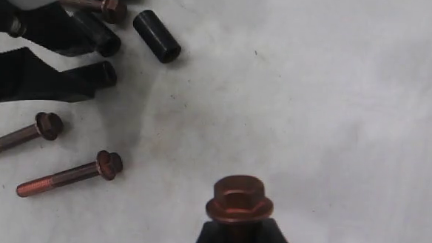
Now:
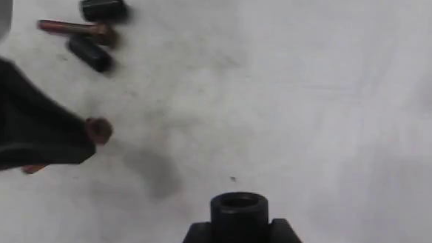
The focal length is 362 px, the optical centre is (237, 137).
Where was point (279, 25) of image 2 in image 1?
[368, 45]
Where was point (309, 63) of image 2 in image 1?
[399, 89]
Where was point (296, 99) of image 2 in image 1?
[381, 127]
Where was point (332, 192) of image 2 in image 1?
[415, 231]
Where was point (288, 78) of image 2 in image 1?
[374, 104]
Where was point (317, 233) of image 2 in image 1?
out of view
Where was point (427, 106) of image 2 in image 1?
out of view
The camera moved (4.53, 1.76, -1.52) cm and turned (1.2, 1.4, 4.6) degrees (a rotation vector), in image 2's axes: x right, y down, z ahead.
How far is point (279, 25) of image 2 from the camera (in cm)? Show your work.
In image 1: (368, 45)
Lens distortion: small
Corrected for the turn = (368, 45) rotated by (-1.2, -1.4, -4.6) degrees = (350, 44)
Shift in x = 350 − 279 = 71 px
Pixels from centre = 350 − 237 = 113 px
Depth = (focal length × move right − pixels from centre × move ahead) / shift = (362 × 4.53 − 113 × (-1.52)) / 71 = (1639.86 − (-171.76)) / 71 = 1811.62 / 71 = 25.5 cm
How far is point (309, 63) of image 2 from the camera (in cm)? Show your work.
In image 1: (399, 89)
Lens distortion: small
Corrected for the turn = (399, 89) rotated by (-1.2, -1.4, -4.6) degrees = (384, 85)
Shift in x = 384 − 309 = 75 px
Pixels from centre = 384 − 237 = 147 px
Depth = (focal length × move right − pixels from centre × move ahead) / shift = (362 × 4.53 − 147 × (-1.52)) / 75 = (1639.86 − (-223.44)) / 75 = 1863.3 / 75 = 24.8 cm
